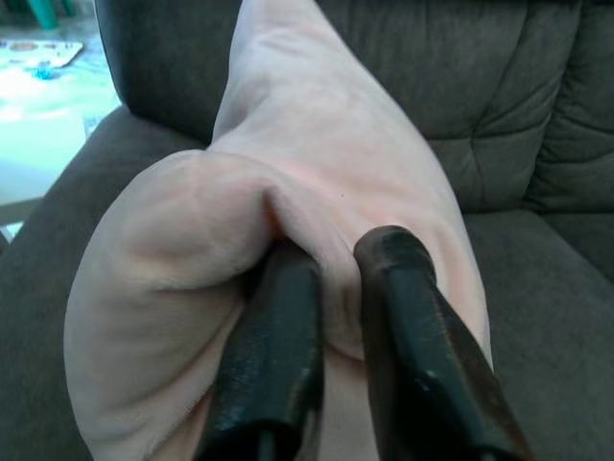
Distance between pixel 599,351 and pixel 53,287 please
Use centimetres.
about 55.8 centimetres

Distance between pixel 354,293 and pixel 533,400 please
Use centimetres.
about 40.7 centimetres

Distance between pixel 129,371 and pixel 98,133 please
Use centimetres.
about 52.3 centimetres

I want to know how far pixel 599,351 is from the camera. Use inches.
about 17.2 inches

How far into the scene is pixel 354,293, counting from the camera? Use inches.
about 3.2 inches

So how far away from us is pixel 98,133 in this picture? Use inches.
about 20.8 inches

